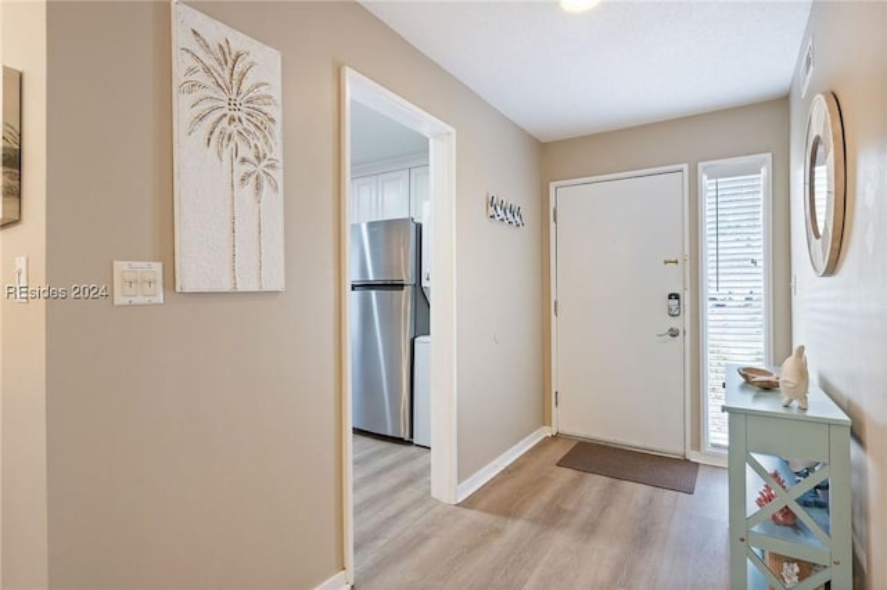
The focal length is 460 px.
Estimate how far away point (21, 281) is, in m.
1.154
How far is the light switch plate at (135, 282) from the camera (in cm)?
123.0
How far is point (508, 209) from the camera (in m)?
3.176
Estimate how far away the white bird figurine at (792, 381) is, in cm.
156.2
